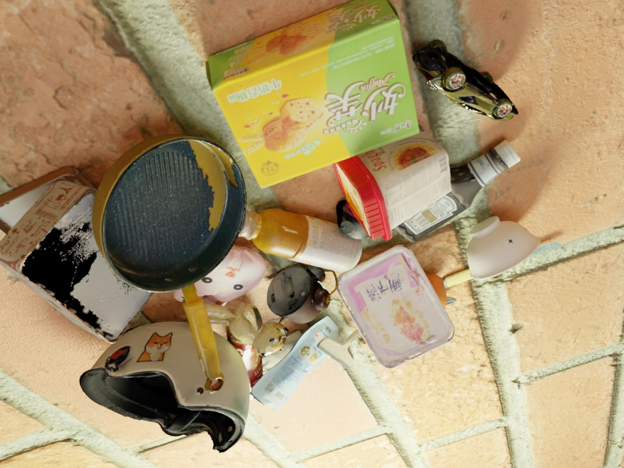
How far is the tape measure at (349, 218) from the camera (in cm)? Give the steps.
Edges: (338, 202), (363, 239)
Physical size: about 6.4 cm
Size in pixels = sqrt((363 - 338)^2 + (239 - 202)^2) = 45 px
Focal length: about 600 px
Depth = focal length * physical size / size in pixels = 600 * 6.4 / 45 = 85.3 cm
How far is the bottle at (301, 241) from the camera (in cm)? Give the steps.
Edges: (243, 221), (361, 254)
Physical size: about 17.5 cm
Size in pixels = sqrt((361 - 243)^2 + (254 - 221)^2) = 123 px
Depth = focal length * physical size / size in pixels = 600 * 17.5 / 123 = 85.4 cm
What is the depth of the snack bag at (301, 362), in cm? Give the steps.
Edges: (334, 323), (260, 402)
Physical size: about 19.5 cm
Size in pixels = sqrt((334 - 260)^2 + (402 - 323)^2) = 108 px
Depth = focal length * physical size / size in pixels = 600 * 19.5 / 108 = 108.3 cm
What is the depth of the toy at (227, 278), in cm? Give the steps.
Edges: (206, 301), (258, 251)
Physical size: about 10.8 cm
Size in pixels = sqrt((258 - 206)^2 + (301 - 251)^2) = 72 px
Depth = focal length * physical size / size in pixels = 600 * 10.8 / 72 = 90.0 cm
